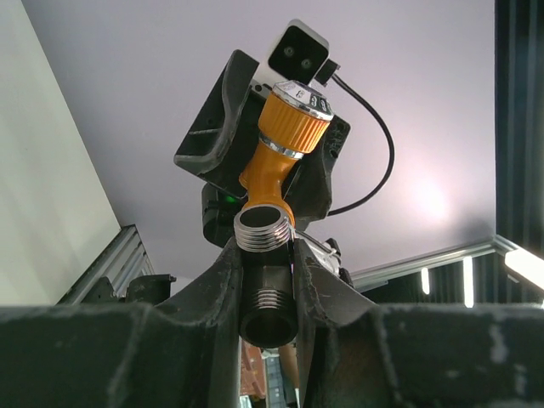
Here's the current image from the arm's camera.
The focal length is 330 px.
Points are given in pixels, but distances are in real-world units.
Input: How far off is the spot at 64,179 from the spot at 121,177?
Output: 186 mm.
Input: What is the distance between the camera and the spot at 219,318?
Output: 72 mm.
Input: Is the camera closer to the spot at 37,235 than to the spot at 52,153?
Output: Yes.
